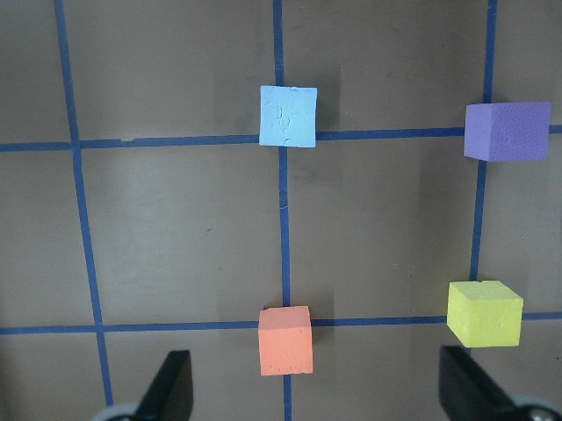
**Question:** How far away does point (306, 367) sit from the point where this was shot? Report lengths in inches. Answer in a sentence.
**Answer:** Its depth is about 18.5 in.

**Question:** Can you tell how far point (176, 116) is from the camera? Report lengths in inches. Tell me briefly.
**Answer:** 18.5 in.

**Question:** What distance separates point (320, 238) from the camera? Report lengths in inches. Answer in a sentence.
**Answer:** It's about 19.7 in away.

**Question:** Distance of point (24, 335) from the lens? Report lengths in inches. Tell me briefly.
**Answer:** Estimated at 20.8 in.

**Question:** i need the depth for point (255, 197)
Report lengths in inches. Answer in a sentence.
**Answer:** Its depth is about 19.3 in.

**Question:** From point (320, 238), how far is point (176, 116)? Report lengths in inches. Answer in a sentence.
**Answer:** My estimate is 8.8 in.

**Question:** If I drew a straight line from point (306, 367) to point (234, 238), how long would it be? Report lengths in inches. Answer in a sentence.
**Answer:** My estimate is 6.8 in.

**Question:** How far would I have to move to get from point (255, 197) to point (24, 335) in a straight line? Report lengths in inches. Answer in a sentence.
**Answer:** It comes to 14.1 in.

